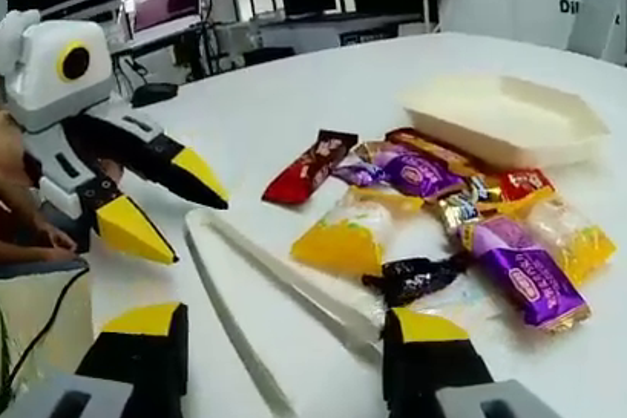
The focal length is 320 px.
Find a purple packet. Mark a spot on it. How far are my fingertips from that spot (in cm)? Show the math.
Where the fingertips would meet: pixel (306, 297), depth ≈ 12.8 cm
Purple packet: pixel (359, 172), depth ≈ 22.6 cm
Ahead = object depth − fingertip depth = 22.6 − 12.8 = 9.8 cm
Right of the fingertips ≈ 4.6 cm
Down from the fingertips ≈ -5.1 cm
Distance = √(ahead² + right² + down²) = √(9.8² + 4.6² + (-5.1)²) = 12.0 cm
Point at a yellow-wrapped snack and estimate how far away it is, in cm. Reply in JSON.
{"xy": [345, 244], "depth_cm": 15.3}
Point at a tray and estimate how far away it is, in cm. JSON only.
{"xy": [512, 121], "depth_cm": 27.0}
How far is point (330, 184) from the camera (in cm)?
23.2
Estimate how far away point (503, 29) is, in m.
1.908
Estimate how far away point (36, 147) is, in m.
0.167
